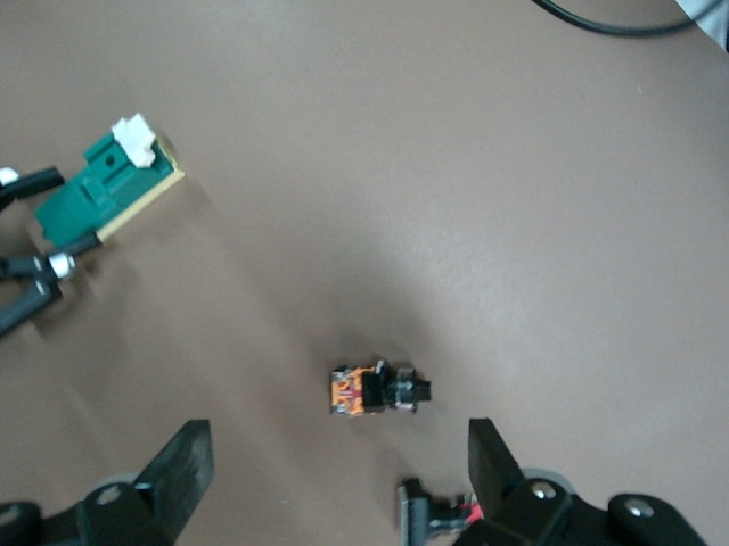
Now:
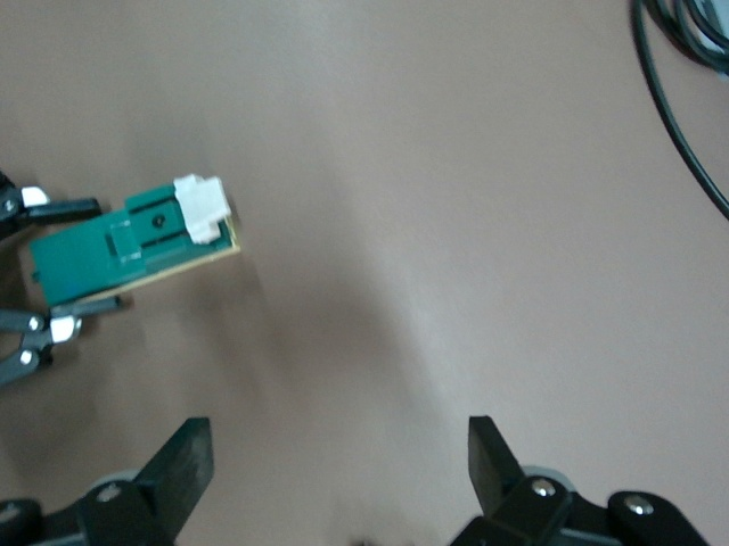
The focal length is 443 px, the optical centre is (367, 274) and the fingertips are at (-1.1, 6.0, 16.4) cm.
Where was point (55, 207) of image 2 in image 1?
[25, 180]
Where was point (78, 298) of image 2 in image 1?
[75, 242]
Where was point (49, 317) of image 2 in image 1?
[47, 256]
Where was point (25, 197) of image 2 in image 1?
[2, 177]
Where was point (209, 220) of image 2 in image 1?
[143, 146]
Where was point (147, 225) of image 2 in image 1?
[103, 166]
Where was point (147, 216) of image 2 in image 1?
[101, 160]
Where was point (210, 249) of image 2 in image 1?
[157, 175]
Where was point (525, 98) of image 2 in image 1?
out of view
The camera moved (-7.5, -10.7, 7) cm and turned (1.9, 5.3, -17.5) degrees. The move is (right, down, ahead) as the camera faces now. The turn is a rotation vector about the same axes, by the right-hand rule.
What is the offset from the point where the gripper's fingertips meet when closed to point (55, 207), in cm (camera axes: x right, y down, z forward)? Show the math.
Same point in image 1: (25, 180)
Lens distortion: small
With the camera's turn undone = (25, 180) rotated by (-1.9, -5.3, 17.5) degrees = (6, 77)
Parallax in y = 77 - 207 = -130 px
Pixels from centre = 77 - 274 = -197 px
Depth = (focal length · move down - pixels from centre · move ahead) / parallax = (443 · (-10.7) - (-197) · 7) / (-130) = (-4740.1 - (-1379)) / (-130) = -3361.1 / (-130) = 25.9 cm
Right of the camera ≈ -18.6 cm
Down from the camera ≈ -4.0 cm
From the fingertips = (right, down, depth) - fingertips = (-18.6, -4.0, 25.9) - (-1.1, 6.0, 16.4) = (-17.5, -10.0, 9.5) cm
Between the fingers? no
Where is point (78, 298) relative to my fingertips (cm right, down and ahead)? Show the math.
Same point in image 1: (75, 242)
Lens distortion: small
With the camera's turn undone = (75, 242) rotated by (-1.9, -5.3, 17.5) degrees = (38, 157)
Parallax in y = 157 - 298 = -141 px
Pixels from centre = 157 - 274 = -117 px
Depth = (focal length · move down - pixels from centre · move ahead) / parallax = (443 · (-10.7) - (-117) · 7) / (-141) = (-4740.1 - (-819)) / (-141) = -3921.1 / (-141) = 27.8 cm
Right of the camera ≈ -18.4 cm
Down from the camera ≈ 1.5 cm
From the fingertips = (right, down, depth) - fingertips = (-18.4, 1.5, 27.8) - (-1.1, 6.0, 16.4) = (-17.3, -4.5, 11.4) cm
Between the fingers? no
